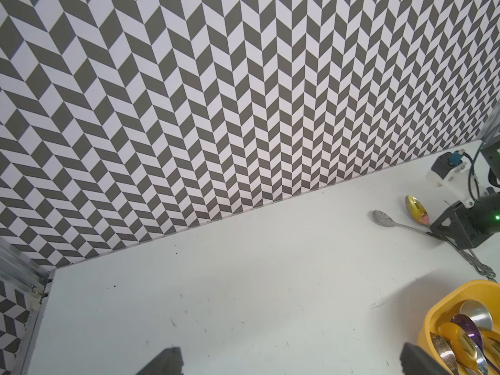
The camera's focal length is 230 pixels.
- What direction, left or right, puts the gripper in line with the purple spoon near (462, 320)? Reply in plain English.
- Relative to the end effector, the purple spoon near (462, 320) falls on the right.
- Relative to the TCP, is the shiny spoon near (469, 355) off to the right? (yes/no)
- Yes.
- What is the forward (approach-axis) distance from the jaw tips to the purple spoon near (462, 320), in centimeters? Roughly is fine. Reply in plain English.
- For the fingertips to be even with the purple spoon near (462, 320), the arm must advance 17 centimeters.
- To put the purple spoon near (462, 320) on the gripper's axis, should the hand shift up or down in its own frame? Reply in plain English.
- To aim directly at the purple spoon near (462, 320), the end effector must shift, in its own frame, down.
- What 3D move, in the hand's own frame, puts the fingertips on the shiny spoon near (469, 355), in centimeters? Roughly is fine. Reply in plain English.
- In the gripper's own frame, the offset from the fingertips to the shiny spoon near (469, 355) is 26 centimeters to the right, 20 centimeters down and 13 centimeters forward.
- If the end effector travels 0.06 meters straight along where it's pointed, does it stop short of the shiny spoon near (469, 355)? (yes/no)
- Yes.
